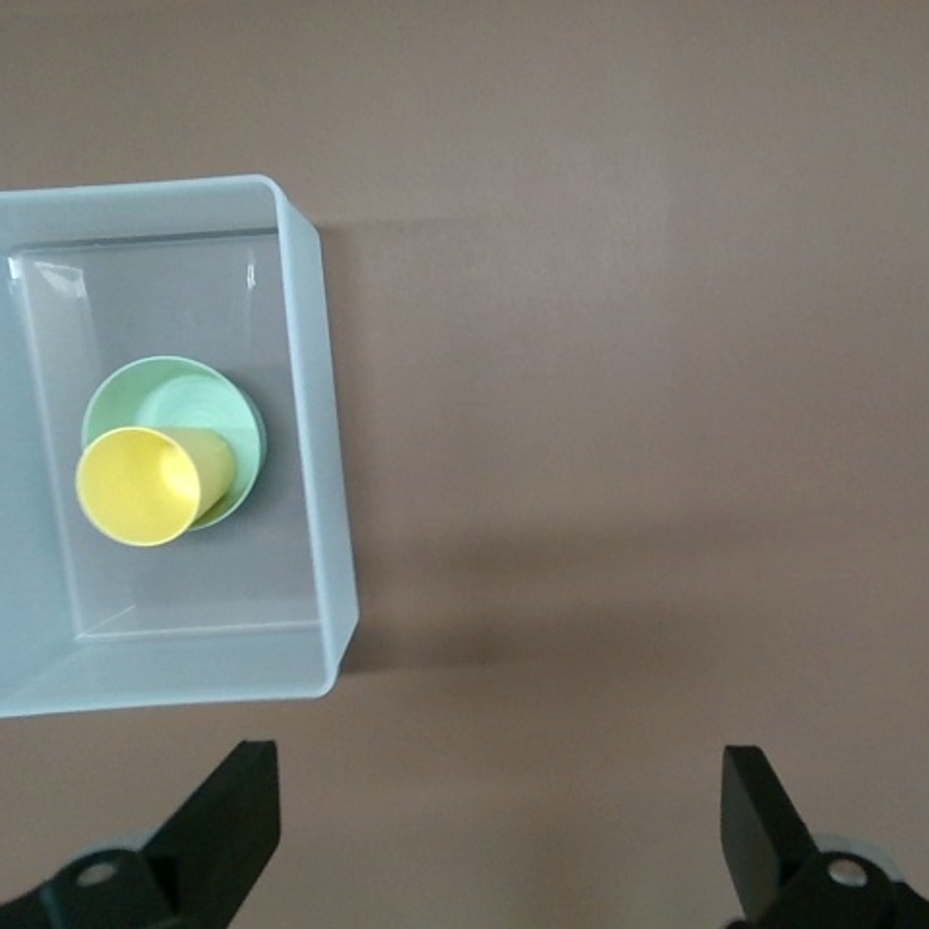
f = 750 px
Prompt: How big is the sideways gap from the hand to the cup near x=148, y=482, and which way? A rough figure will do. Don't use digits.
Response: left twenty-six centimetres

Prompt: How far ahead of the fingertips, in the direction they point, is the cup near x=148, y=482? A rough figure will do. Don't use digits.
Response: thirty-four centimetres

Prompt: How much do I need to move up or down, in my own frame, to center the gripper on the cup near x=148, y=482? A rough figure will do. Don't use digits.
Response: up three centimetres

